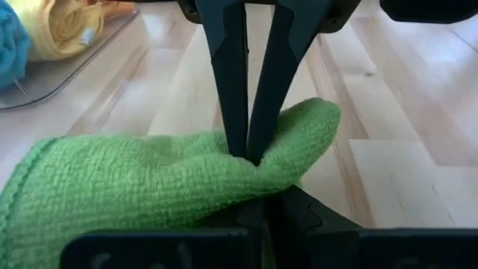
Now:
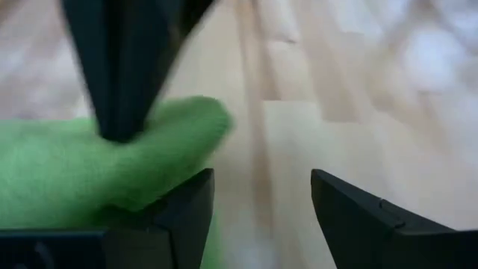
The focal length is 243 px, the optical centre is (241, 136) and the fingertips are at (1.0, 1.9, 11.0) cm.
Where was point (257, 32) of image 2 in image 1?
[327, 66]
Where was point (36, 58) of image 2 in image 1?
[110, 95]
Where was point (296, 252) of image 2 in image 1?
out of view
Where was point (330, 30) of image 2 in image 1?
[411, 61]
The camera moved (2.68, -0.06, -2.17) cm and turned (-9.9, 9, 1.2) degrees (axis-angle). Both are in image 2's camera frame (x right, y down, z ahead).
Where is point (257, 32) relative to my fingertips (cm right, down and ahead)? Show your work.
Match in image 1: (327, 66)
Lens distortion: small
Without the rotation = (327, 66) rotated by (9.9, -9, -1.2) degrees = (288, 20)
Shift in x = 288 − 257 = 31 px
Pixels from centre = 288 − 241 = 47 px
Depth = (focal length × move right − pixels from centre × move ahead) ÷ shift = (243 × 2.68 − 47 × (-2.17)) ÷ 31 = (651.24 − (-101.99)) ÷ 31 = 753.23 ÷ 31 = 24.3 cm
Right of the camera = (x − centre x) × depth ÷ focal length = (257 − 241) × 24.3 ÷ 243 = 1.6 cm
Down from the camera = (y − centre y) × depth ÷ focal length = (32 − 136) × 24.3 ÷ 243 = -10.4 cm
From the fingertips = (right, down, depth) − fingertips = (1.6, -10.4, 24.3) − (1.0, 1.9, 11.0) = (0.6, -12.3, 13.3) cm
Between the fingers? no
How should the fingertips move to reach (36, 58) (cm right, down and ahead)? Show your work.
Match in image 1: (110, 95)
Lens distortion: small, but the shift is too small to rely on once the turn is undone
Depth by eye ≈ 19.5 cm
Right of the camera ≈ -16.7 cm
Down from the camera ≈ -6.4 cm
From the fingertips = (right, down, depth) − fingertips = (-16.7, -6.4, 19.5) − (1.0, 1.9, 11.0) = (-17.7, -8.3, 8.5) cm
Between the fingers? no
